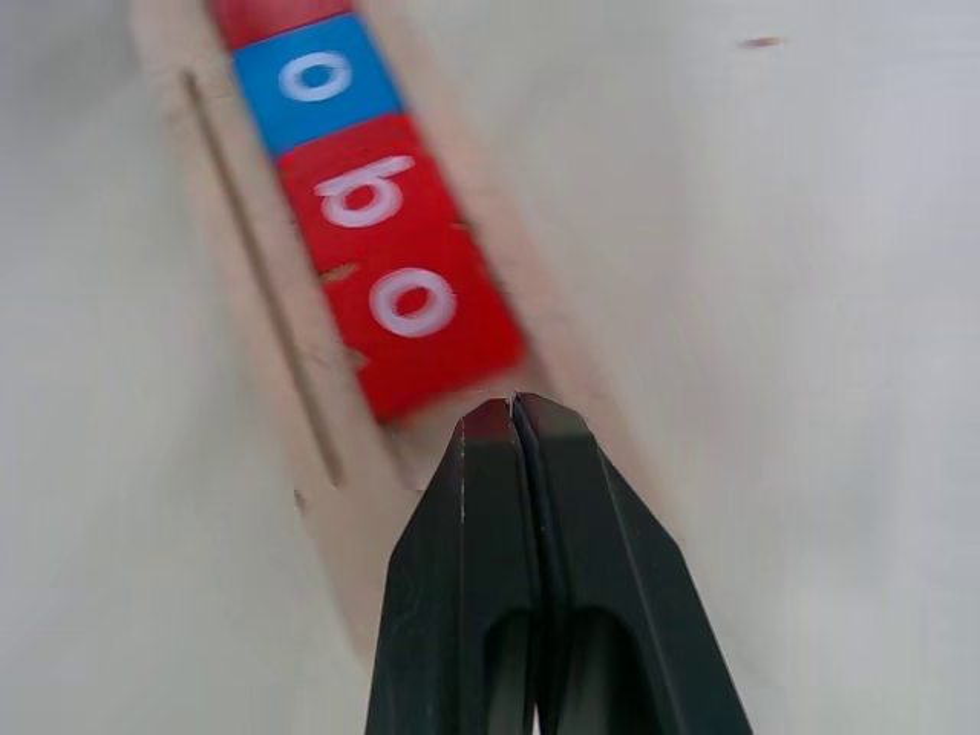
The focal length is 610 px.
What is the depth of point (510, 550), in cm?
6.2
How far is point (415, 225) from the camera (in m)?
0.11
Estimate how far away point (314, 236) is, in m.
0.11
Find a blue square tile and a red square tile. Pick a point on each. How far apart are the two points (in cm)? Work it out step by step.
Blue square tile: pixel (314, 80), depth ≈ 12.5 cm
Red square tile: pixel (365, 187), depth ≈ 11.5 cm
Offset across the image ≈ 2.9 cm
Depth offset = 12.5 − 11.5 = 1.0 cm
Distance = √(offset across the image² + depth offset²) = √(2.9² + 1.0²) = 3.1 cm
